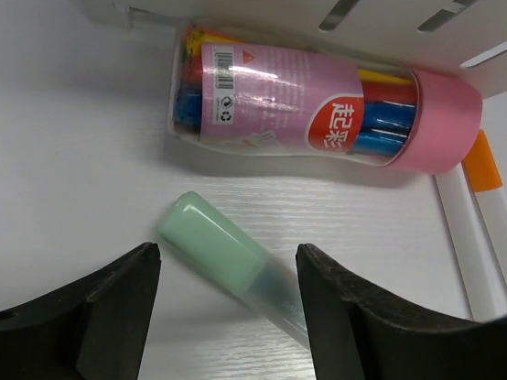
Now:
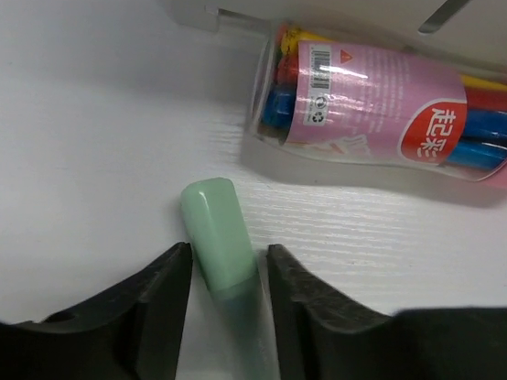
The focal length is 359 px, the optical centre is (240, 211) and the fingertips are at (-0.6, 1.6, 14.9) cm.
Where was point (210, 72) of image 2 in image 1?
[127, 69]
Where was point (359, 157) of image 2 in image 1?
[272, 150]
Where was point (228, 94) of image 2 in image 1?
[147, 91]
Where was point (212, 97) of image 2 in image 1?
[132, 94]
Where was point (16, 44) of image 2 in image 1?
out of view
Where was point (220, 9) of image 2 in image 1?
[130, 7]
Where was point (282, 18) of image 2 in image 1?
[189, 18]
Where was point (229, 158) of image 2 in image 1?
[152, 155]
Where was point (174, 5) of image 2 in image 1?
[83, 3]
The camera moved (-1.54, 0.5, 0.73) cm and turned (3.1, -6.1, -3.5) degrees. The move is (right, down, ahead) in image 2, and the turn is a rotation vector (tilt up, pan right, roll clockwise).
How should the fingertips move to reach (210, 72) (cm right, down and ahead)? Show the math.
In image 1: (127, 69)
Lens distortion: small
Corrected for the turn = (127, 69) rotated by (-3.1, 6.1, 3.5) degrees = (177, 89)
Disparity in x = 177 - 210 = -33 px
Pixels from centre = 177 - 240 = -63 px
Depth = (focal length * move right - pixels from centre * move ahead) / disparity = (359 * (-1.54) - (-63) * 0.73) / (-33) = (-552.86 - (-45.99)) / (-33) = -506.87 / (-33) = 15.4 cm
Right of the camera = (x - centre x) * depth / focal length = (210 - 240) * 15.4 / 359 = -1.3 cm
Down from the camera = (y - centre y) * depth / focal length = (72 - 211) * 15.4 / 359 = -6.0 cm
From the fingertips = (right, down, depth) - fingertips = (-1.3, -6.0, 15.4) - (-0.6, 1.6, 14.9) = (-0.7, -7.6, 0.5) cm
Is that point where the fingertips would close? no
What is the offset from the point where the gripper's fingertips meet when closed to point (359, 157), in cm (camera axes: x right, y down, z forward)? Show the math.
In image 1: (272, 150)
Lens distortion: small
Corrected for the turn = (272, 150) rotated by (-3.1, 6.1, 3.5) degrees = (314, 172)
Disparity in x = 314 - 359 = -45 px
Pixels from centre = 314 - 240 = 74 px
Depth = (focal length * move right - pixels from centre * move ahead) / disparity = (359 * (-1.54) - 74 * 0.73) / (-45) = (-552.86 - 54.02) / (-45) = -606.88 / (-45) = 13.5 cm
Right of the camera = (x - centre x) * depth / focal length = (359 - 240) * 13.5 / 359 = 4.5 cm
Down from the camera = (y - centre y) * depth / focal length = (157 - 211) * 13.5 / 359 = -2.0 cm
From the fingertips = (right, down, depth) - fingertips = (4.5, -2.0, 13.5) - (-0.6, 1.6, 14.9) = (5.1, -3.6, -1.4) cm
Is that point where the fingertips would close? no
